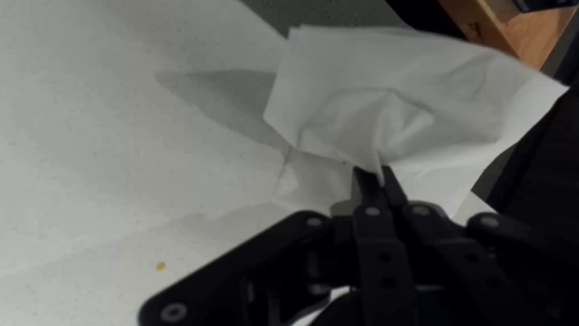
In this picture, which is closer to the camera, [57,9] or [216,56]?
[57,9]

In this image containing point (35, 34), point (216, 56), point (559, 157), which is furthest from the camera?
point (559, 157)

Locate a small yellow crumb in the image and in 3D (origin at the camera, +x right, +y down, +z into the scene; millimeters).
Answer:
(161, 265), at (-47, 38, 154)

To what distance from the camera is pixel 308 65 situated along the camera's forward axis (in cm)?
15.4

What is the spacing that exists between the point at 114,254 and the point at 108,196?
21 millimetres

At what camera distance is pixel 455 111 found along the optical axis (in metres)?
0.157

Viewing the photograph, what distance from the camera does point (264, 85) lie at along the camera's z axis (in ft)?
0.518

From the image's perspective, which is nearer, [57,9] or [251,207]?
[57,9]

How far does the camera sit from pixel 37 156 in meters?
0.131

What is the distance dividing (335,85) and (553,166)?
4.831ft

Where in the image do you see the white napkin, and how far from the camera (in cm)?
[416,81], 15.4 cm

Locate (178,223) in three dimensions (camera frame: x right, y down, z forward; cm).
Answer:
(-4.1, 2.2, 15.4)

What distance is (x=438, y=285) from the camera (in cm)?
10.0

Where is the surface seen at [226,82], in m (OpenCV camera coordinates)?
(-0.023, -0.029, 0.151)

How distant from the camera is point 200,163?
153 mm

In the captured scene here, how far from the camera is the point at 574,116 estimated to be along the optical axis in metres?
1.362

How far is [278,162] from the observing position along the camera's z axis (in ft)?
0.545

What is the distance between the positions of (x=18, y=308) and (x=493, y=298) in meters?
0.140

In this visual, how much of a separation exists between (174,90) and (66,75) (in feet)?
0.108
